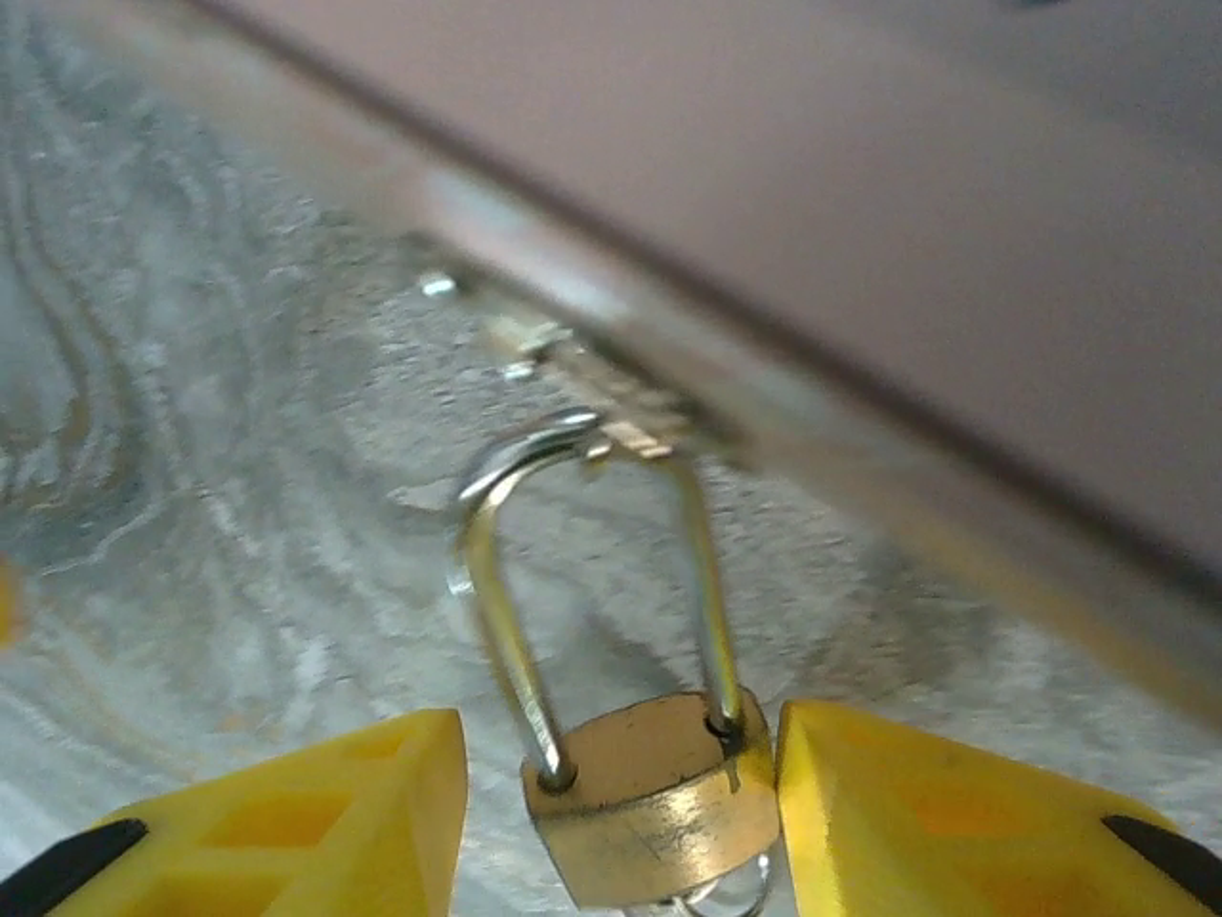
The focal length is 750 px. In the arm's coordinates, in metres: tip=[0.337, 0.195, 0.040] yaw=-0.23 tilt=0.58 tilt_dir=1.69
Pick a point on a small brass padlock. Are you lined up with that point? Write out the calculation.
Small brass padlock: pixel (652, 801)
Where the gripper would land: (622, 741)
Gap right in the image: about 0.005 m
Gap up in the image: about -0.005 m
Image right, in the arm's axes = (cos(yaw), sin(yaw)) = (cos(-0.23), sin(-0.23)) = (0.974, -0.228)
Image up, in the arm's axes = (-sin(yaw), cos(yaw)) = (0.228, 0.974)
Move = gap right * image right + gap up * image up = 0.005 * (0.974, -0.228) + (-0.005) * (0.228, 0.974) = (0.004, -0.006) m
New position = tip + move = (0.337, 0.195) + (0.004, -0.006) = (0.341, 0.189) m
Length of the move = sqrt(0.004^2 + (-0.006)^2) = 0.007 m
Lined up (within 0.02 m)? 0.007 < 0.02, so yes
